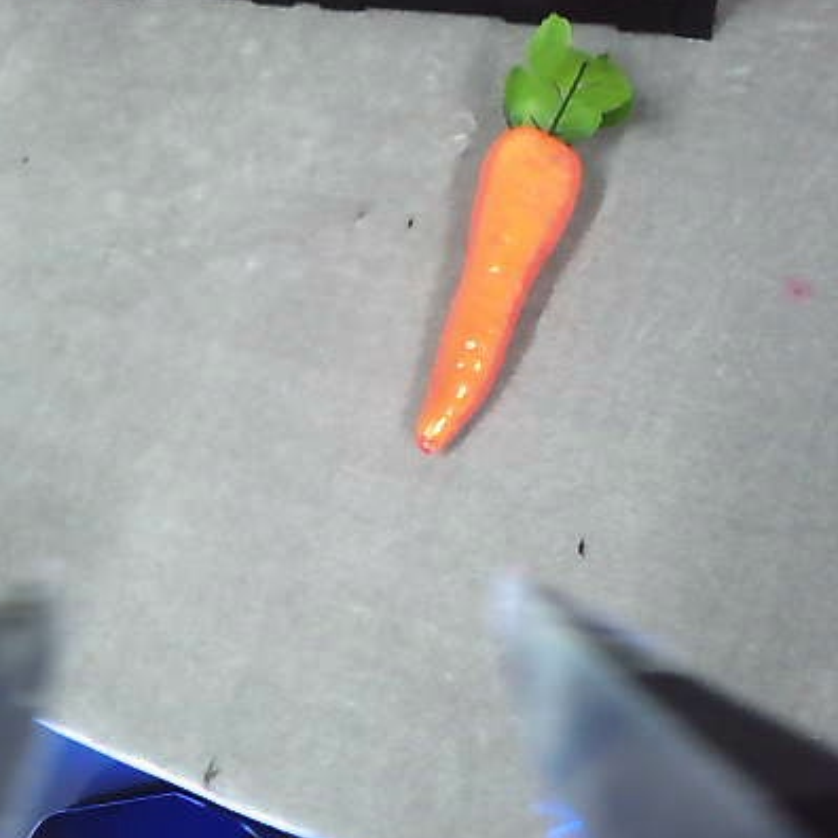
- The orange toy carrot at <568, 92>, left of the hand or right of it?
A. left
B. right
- B
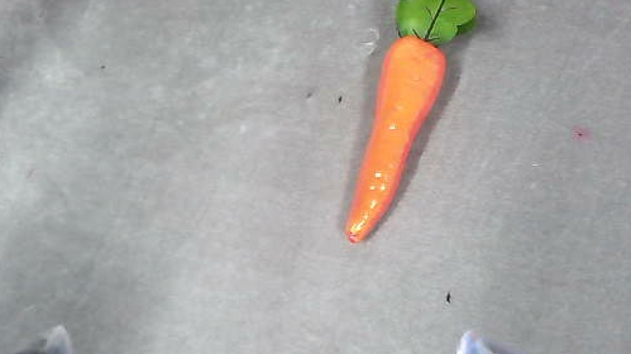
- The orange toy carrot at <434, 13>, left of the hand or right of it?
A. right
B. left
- A
